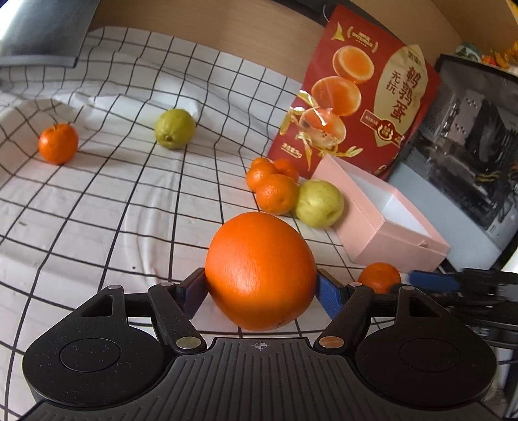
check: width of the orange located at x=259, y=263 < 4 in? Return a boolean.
true
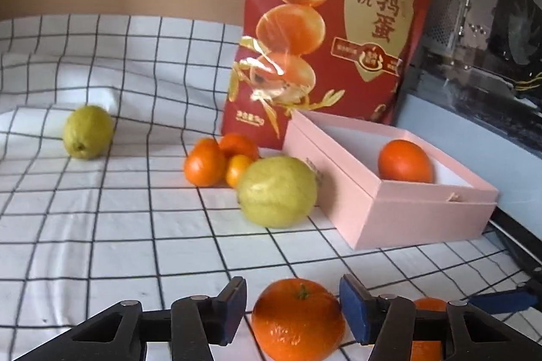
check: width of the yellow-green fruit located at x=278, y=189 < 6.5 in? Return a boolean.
true
